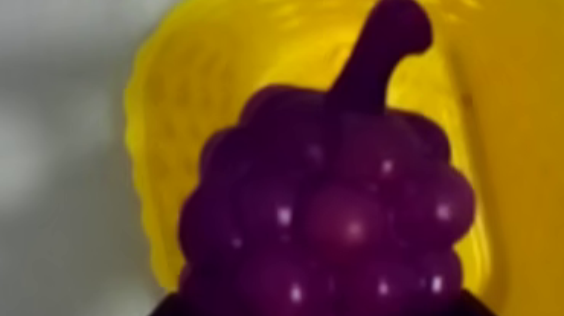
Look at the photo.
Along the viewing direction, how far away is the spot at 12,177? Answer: 359 mm
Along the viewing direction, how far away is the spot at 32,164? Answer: 357 mm
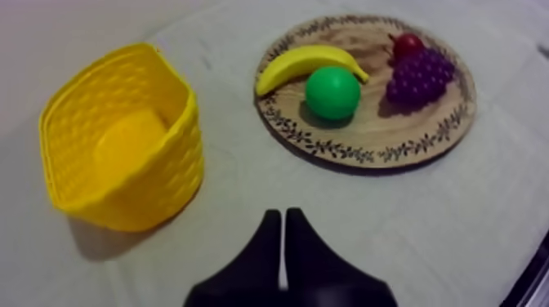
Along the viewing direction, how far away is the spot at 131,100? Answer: 450 mm
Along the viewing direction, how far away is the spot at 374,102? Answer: 406 mm
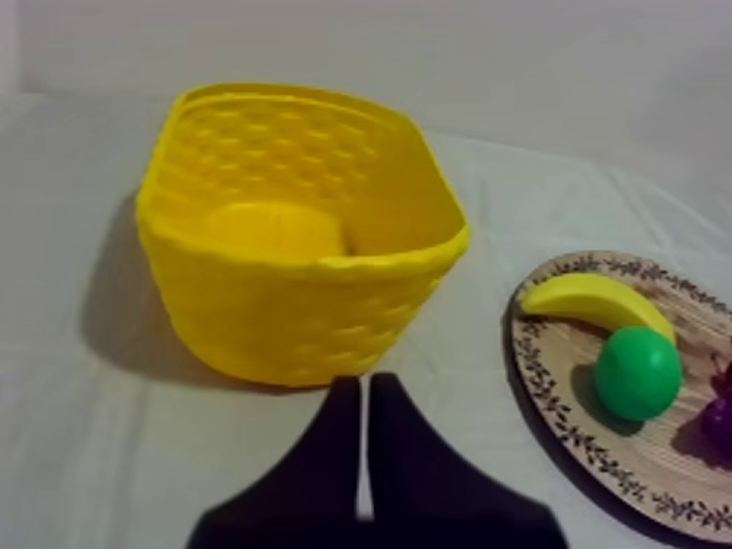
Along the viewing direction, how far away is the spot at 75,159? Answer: 507 mm
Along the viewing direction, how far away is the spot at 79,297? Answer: 369 mm
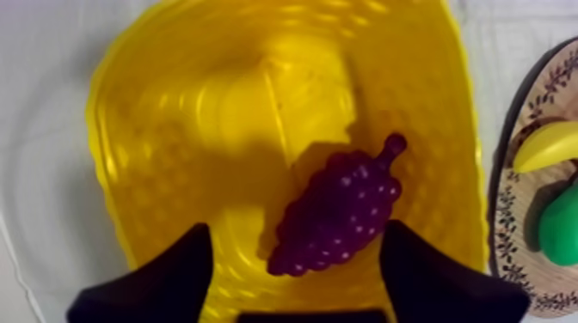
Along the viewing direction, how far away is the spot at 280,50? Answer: 242 mm
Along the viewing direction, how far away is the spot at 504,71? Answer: 241 mm
